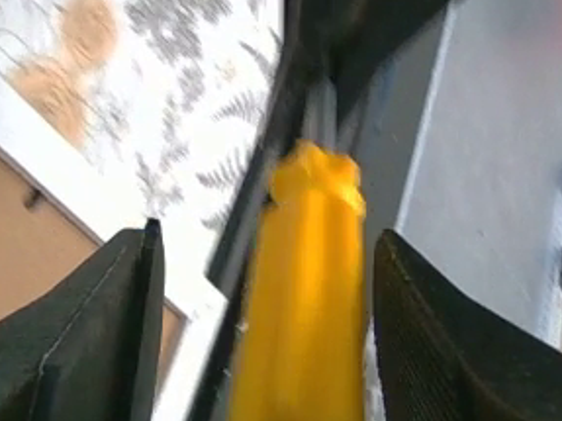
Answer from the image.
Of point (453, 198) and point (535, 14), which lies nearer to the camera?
point (453, 198)
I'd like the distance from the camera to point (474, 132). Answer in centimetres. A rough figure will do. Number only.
67
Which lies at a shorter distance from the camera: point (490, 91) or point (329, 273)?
point (329, 273)
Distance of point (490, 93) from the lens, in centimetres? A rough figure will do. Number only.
71
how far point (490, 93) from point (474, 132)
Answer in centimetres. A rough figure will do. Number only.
6
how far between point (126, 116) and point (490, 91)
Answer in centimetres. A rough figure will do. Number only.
45
